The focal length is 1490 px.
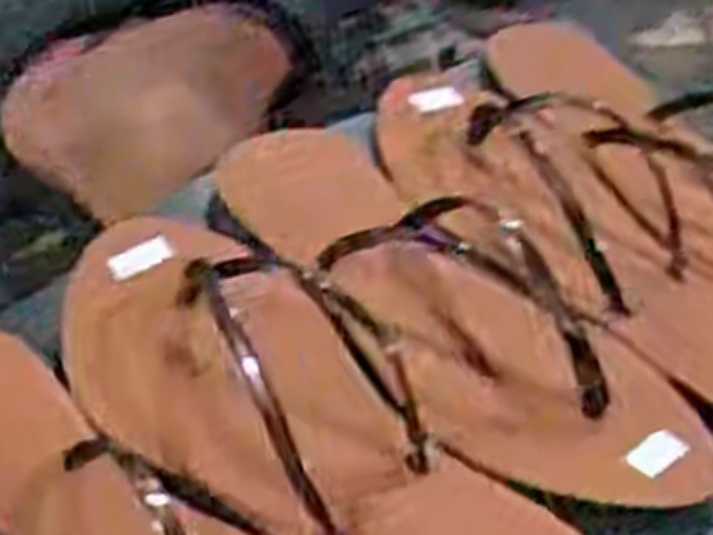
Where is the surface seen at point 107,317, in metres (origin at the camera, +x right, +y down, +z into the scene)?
(-0.093, 0.018, 0.552)

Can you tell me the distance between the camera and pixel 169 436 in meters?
0.514

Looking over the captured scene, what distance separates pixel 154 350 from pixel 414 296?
3.91 inches

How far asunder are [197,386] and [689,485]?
0.573ft

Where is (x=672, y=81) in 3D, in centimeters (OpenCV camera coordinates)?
(15.9, -9.4, 75.5)

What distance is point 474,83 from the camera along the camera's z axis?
0.694m

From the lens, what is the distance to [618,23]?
30.48 inches

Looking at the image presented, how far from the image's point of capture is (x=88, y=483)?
1.695ft

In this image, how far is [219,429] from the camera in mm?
513

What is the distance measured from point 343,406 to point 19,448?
0.117 metres

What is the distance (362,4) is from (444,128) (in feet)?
0.343

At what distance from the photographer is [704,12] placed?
2.573 ft

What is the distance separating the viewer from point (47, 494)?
516 millimetres

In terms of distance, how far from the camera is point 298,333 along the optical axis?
0.533 metres

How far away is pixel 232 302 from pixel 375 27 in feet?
0.832

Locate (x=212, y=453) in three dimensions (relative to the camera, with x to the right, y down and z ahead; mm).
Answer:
(-49, 63, 507)

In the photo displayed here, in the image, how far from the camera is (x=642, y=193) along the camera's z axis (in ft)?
2.164

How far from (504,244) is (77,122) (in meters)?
0.218
